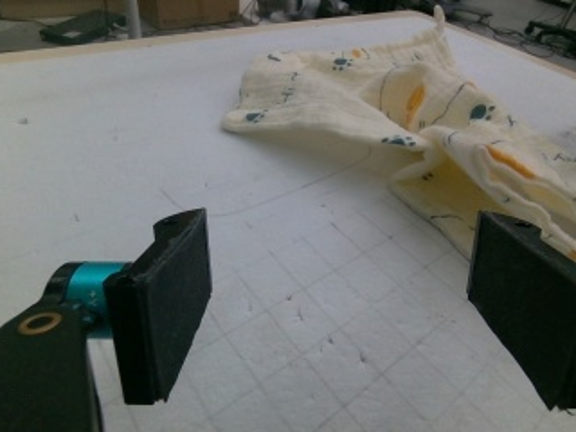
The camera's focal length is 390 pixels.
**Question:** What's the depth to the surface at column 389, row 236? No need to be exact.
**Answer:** around 20 cm

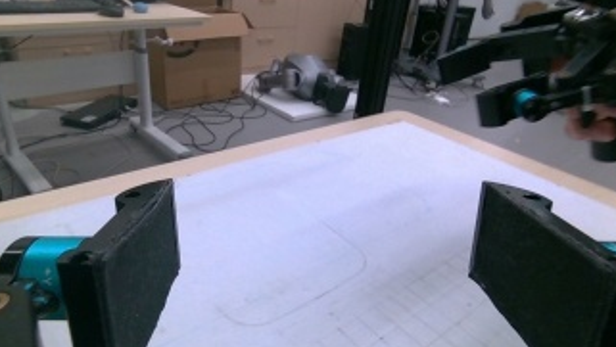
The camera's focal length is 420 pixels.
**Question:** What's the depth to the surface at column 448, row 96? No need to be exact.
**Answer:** around 322 cm

